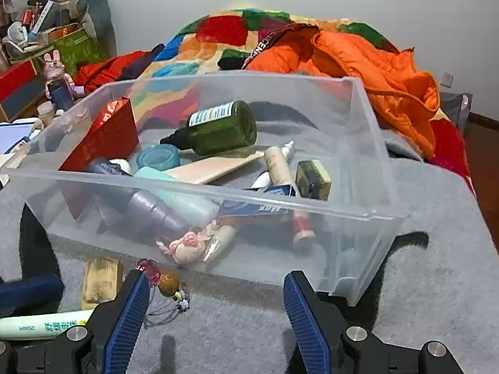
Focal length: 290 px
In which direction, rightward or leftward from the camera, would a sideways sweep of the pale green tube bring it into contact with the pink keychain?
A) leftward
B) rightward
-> B
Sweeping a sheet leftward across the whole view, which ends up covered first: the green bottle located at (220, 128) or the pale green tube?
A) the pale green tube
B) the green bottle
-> B
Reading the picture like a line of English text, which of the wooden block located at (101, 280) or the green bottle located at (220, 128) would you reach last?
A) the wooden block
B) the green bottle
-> B
